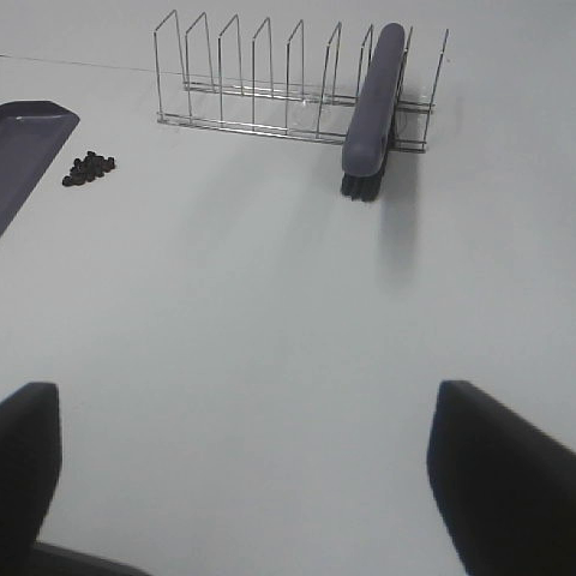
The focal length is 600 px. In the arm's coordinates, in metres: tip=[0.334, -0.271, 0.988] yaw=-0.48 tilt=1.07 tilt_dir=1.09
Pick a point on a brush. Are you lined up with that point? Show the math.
Brush: pixel (371, 101)
Where the gripper would land, going straight down: below the picture
Offset right in the picture ≈ 0.109 m
Offset up in the picture ≈ 0.358 m
Picture right, in the arm's axes = (cos(yaw), sin(yaw)) = (cos(-0.48), sin(-0.48)) = (0.887, -0.462)
Picture up, in the arm's axes = (-sin(yaw), cos(yaw)) = (0.462, 0.887)
Move = offset right * picture right + offset up * picture up = 0.109 * (0.887, -0.462) + 0.358 * (0.462, 0.887) = (0.262, 0.267) m
Goal = tip + move = (0.334, -0.271) + (0.262, 0.267) = (0.596, -0.004) m
Distance to move = sqrt(0.262^2 + 0.267^2) = 0.374 m
Lined up (within 0.02 m)? 0.374 >= 0.02, so no
